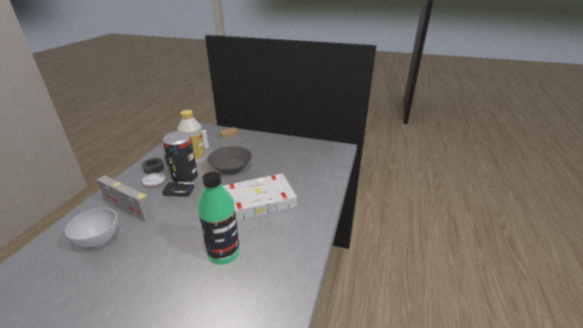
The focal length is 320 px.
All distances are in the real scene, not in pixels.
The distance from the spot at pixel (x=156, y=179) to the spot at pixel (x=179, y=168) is 3.7 inches.
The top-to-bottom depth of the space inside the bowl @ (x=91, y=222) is 1.7 inches.
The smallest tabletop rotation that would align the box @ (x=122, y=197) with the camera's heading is 59 degrees.
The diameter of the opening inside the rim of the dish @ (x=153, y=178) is 2.0 inches.
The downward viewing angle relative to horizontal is 32 degrees.
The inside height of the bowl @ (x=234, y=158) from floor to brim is 1.1 inches.
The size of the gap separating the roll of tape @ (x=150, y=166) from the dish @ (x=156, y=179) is 0.5 inches.
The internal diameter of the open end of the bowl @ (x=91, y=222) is 3.4 inches.
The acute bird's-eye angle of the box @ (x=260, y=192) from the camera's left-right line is 20 degrees.
